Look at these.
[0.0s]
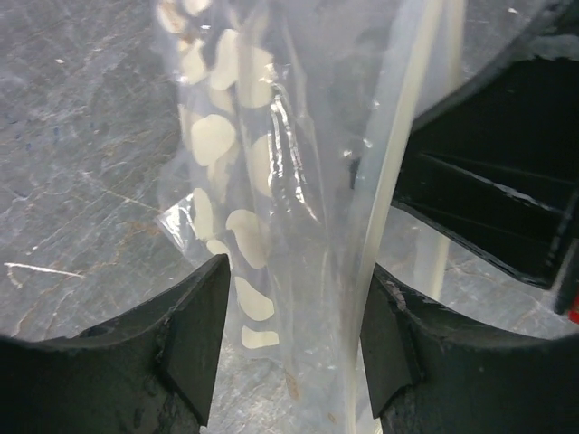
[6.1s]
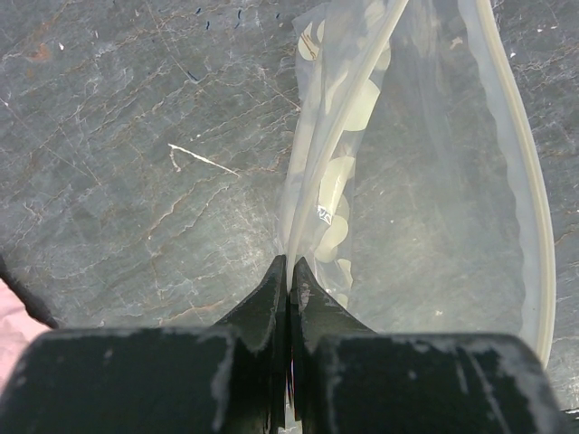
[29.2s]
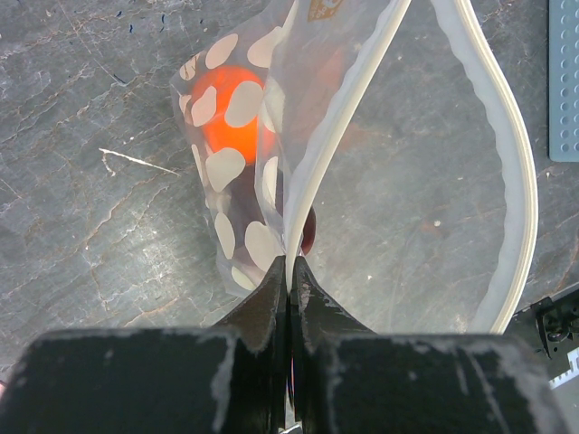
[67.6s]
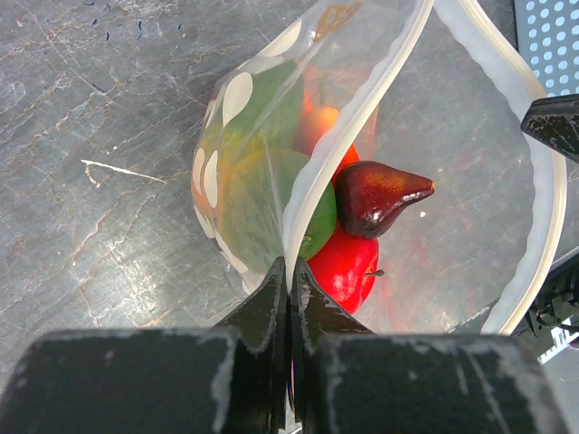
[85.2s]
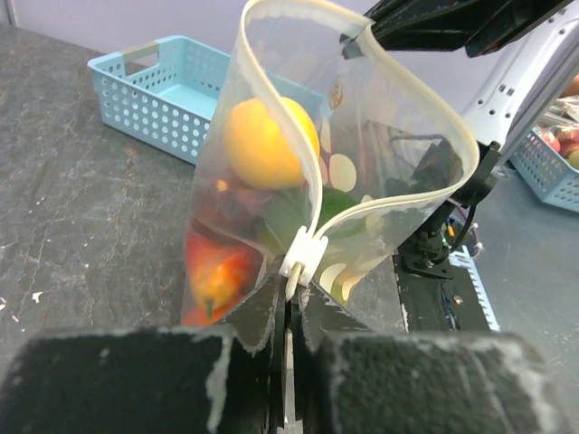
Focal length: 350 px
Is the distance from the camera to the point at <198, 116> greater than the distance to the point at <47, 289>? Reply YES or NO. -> YES.
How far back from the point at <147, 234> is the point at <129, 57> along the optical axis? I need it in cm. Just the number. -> 11.8
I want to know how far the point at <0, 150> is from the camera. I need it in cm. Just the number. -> 40.3
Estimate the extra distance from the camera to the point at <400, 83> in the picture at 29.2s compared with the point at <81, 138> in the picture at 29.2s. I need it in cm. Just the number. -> 6.2
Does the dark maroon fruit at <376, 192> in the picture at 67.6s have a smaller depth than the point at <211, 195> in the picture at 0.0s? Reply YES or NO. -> YES.
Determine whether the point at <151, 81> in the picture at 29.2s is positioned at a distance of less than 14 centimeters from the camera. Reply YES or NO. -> NO.
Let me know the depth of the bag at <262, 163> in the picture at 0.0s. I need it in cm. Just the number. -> 31.1
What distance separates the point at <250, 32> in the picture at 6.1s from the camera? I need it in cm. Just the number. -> 28.9
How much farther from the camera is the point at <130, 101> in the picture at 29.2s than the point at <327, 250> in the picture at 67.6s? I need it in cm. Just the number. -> 6.1
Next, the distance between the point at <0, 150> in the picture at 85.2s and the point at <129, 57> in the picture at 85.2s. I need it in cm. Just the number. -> 20.3
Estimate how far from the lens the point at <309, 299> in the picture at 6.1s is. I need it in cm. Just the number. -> 9.7
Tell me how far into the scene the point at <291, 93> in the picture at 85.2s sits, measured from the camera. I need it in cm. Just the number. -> 22.9
